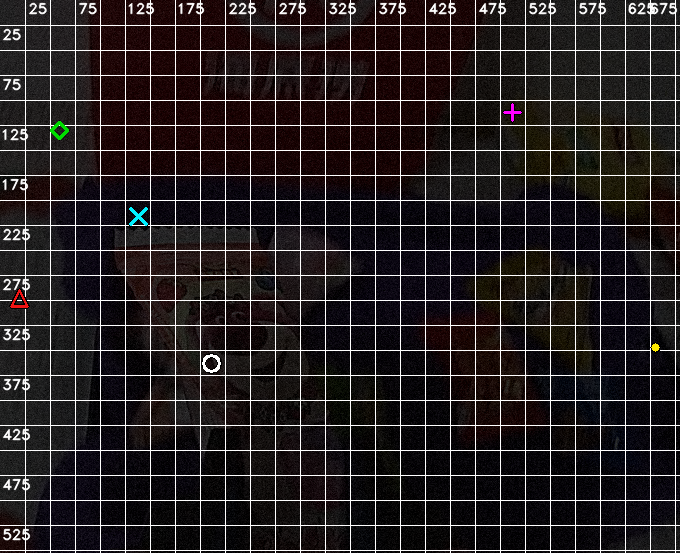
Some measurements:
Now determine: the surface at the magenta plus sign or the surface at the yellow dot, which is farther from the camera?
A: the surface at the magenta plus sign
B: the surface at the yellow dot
A: the surface at the magenta plus sign
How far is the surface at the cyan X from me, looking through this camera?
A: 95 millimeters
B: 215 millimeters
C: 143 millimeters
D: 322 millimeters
D: 322 millimeters
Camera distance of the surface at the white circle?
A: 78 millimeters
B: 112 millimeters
B: 112 millimeters
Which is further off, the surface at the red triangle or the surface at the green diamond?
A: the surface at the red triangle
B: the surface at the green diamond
B: the surface at the green diamond
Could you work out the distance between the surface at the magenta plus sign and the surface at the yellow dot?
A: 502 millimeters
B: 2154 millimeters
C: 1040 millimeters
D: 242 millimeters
D: 242 millimeters
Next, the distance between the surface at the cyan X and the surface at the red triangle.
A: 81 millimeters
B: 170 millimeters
A: 81 millimeters
